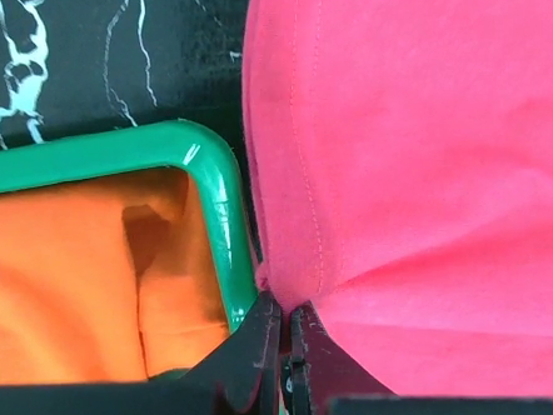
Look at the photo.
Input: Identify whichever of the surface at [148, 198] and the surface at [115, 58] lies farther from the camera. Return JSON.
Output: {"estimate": "surface at [115, 58]"}
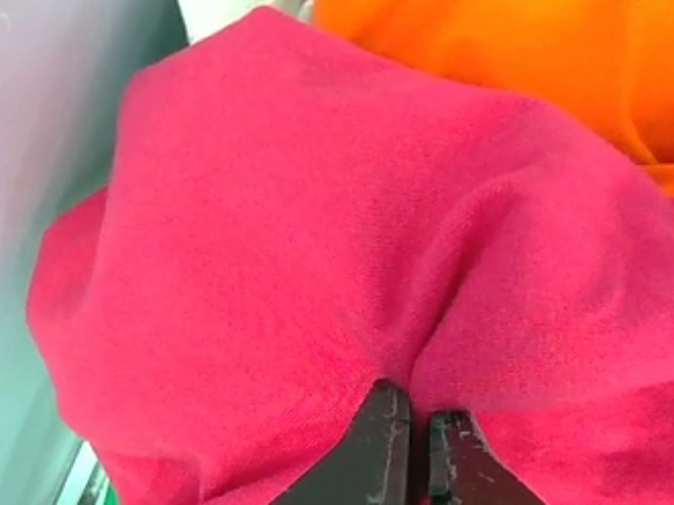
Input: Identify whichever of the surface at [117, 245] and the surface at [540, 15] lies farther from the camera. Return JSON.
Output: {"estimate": "surface at [540, 15]"}
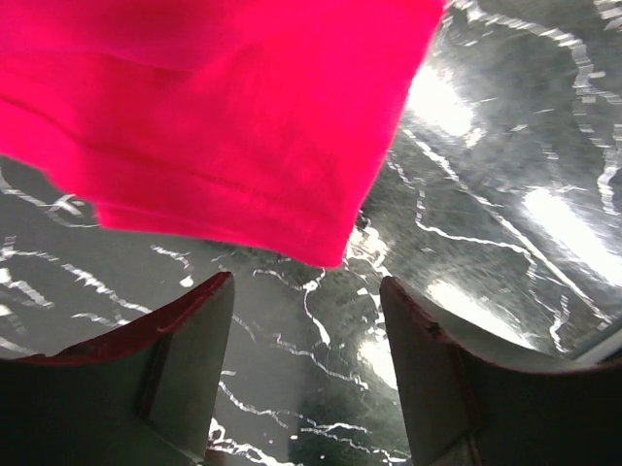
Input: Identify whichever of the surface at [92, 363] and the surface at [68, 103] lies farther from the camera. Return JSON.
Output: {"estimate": "surface at [68, 103]"}
